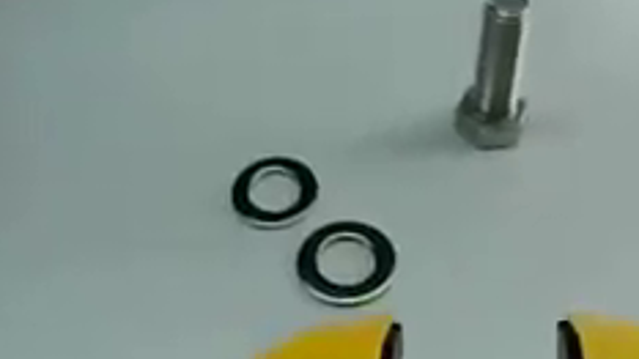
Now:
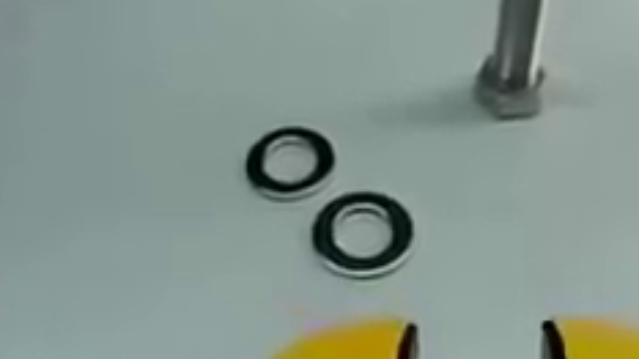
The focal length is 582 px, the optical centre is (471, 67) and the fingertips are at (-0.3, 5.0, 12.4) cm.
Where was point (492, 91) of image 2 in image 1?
[472, 123]
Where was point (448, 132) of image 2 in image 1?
[430, 163]
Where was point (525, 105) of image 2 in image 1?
[505, 136]
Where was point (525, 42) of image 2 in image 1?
[504, 74]
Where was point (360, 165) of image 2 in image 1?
[343, 195]
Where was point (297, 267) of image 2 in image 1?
[281, 294]
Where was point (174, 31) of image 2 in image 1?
[160, 60]
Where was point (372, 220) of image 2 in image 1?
[356, 249]
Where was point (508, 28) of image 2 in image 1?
[488, 60]
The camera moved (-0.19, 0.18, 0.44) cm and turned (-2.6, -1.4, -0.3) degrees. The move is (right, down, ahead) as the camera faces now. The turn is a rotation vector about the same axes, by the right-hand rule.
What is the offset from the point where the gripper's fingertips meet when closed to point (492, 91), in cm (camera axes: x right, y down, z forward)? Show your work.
In image 1: (472, 123)
Lens distortion: small
With the camera's turn undone = (472, 123) rotated by (2.6, 1.4, 0.3) degrees = (486, 96)
Shift in x = 486 − 492 = -6 px, too small to triangulate
Estimated depth ≈ 24.8 cm
Right of the camera = (x − centre x) × depth / focal length = (492 − 471) × 24.8 / 582 = 0.9 cm
Down from the camera = (y − centre y) × depth / focal length = (91 − 67) × 24.8 / 582 = 1.0 cm
From the fingertips = (right, down, depth) − fingertips = (0.9, 1.0, 24.8) − (-0.3, 5.0, 12.4) = (1.2, -4.0, 12.4) cm
Would closing now pinch that exact spot? no
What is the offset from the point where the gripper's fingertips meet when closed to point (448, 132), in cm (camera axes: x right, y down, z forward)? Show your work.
In image 1: (430, 163)
Lens distortion: small
With the camera's turn undone = (430, 163) rotated by (2.6, 1.4, 0.3) degrees = (444, 136)
Shift in x = 444 − 448 = -4 px, too small to triangulate
Estimated depth ≈ 24.4 cm
Right of the camera = (x − centre x) × depth / focal length = (448 − 471) × 24.4 / 582 = -1.0 cm
Down from the camera = (y − centre y) × depth / focal length = (132 − 67) × 24.4 / 582 = 2.7 cm
From the fingertips = (right, down, depth) − fingertips = (-1.0, 2.7, 24.4) − (-0.3, 5.0, 12.4) = (-0.7, -2.3, 12.0) cm
Would closing now pinch that exact spot? no
